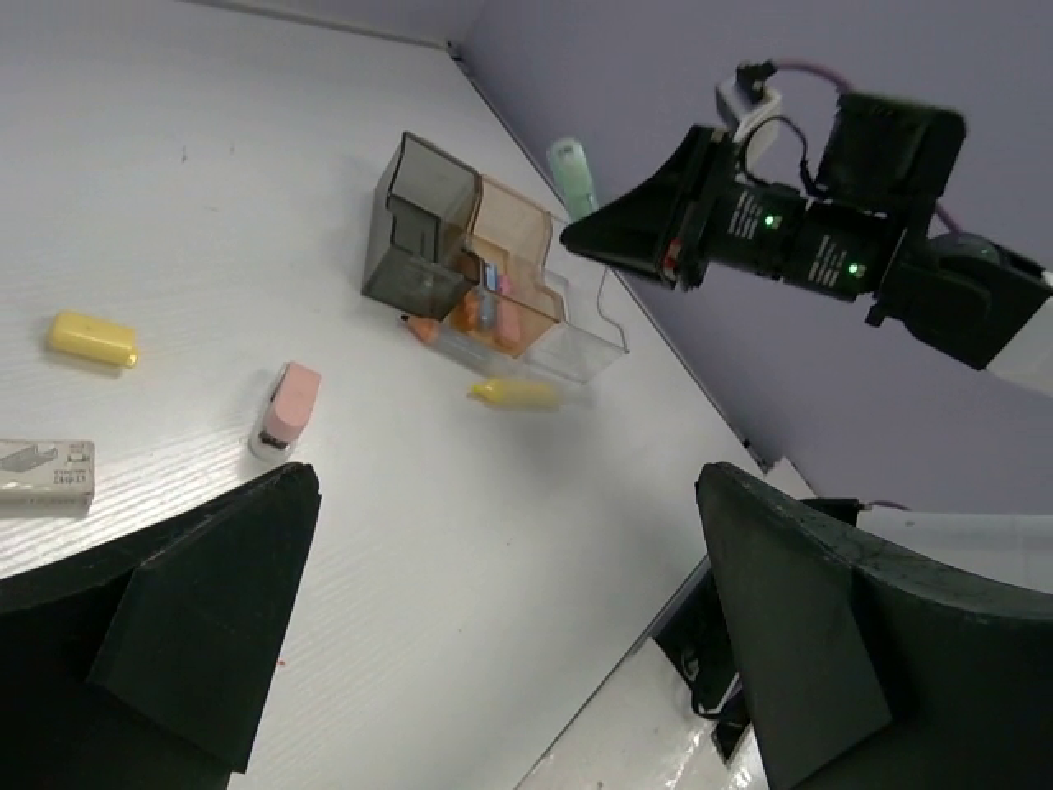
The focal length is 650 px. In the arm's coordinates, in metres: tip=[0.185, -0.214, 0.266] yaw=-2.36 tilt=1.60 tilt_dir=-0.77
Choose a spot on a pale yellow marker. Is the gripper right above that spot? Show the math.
Pale yellow marker: pixel (83, 336)
Spot straight below the gripper: (217, 726)
Gap right in the image ≈ -0.134 m
Gap up in the image ≈ 0.176 m
Image right, in the arm's axes = (cos(yaw), sin(yaw)) = (cos(-2.36), sin(-2.36)) = (-0.710, -0.704)
Image up, in the arm's axes = (-sin(yaw), cos(yaw)) = (0.704, -0.710)
Move = gap right * image right + gap up * image up = -0.134 * (-0.710, -0.704) + 0.176 * (0.704, -0.710) = (0.219, -0.031) m
Goal = tip + move = (0.185, -0.214) + (0.219, -0.031) = (0.404, -0.245) m
Length of the move = sqrt(0.219^2 + (-0.031)^2) = 0.221 m
Lined up (within 0.02 m)? 0.221 >= 0.02, so no
